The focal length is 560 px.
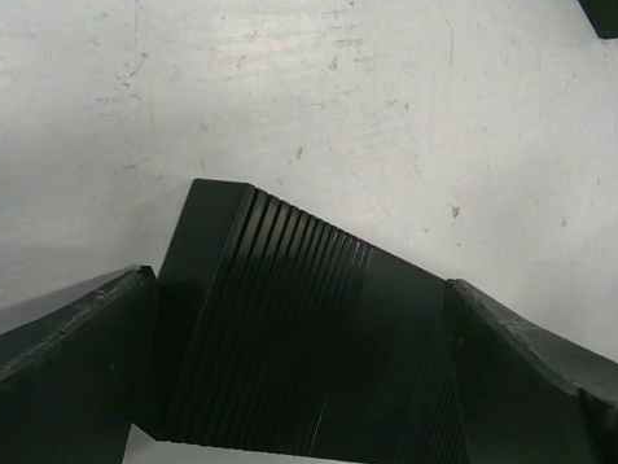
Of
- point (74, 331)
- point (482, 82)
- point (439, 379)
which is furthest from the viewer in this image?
point (482, 82)

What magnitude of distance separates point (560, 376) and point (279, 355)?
86mm

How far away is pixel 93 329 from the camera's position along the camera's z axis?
110 mm

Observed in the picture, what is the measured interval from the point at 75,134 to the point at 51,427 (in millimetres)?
75

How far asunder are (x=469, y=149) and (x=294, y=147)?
0.308ft

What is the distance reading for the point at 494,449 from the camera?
4.18 inches

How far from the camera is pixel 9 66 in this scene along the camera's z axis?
13.0 centimetres

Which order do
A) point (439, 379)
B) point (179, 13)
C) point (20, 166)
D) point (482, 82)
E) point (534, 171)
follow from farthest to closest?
point (534, 171), point (482, 82), point (439, 379), point (179, 13), point (20, 166)

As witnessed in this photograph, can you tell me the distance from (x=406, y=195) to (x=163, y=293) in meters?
0.106

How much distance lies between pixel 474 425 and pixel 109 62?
0.406 ft

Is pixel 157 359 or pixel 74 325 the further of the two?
pixel 157 359

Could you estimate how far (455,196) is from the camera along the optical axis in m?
0.235

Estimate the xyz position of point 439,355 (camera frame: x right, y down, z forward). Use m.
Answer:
(0.047, 0.044, 0.199)

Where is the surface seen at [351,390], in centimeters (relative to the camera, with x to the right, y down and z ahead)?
(1.3, 4.8, 17.2)

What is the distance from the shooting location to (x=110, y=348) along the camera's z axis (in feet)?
0.388

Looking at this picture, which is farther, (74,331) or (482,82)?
(482,82)

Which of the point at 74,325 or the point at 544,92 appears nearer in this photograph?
the point at 74,325

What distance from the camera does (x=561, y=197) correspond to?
291mm

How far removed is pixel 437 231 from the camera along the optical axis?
0.754 ft

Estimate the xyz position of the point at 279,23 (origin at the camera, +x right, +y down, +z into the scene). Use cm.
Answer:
(-0.9, -6.5, 17.5)

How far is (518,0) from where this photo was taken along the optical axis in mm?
254

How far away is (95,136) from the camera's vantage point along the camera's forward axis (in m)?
0.143

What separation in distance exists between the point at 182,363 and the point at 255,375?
2.2 centimetres
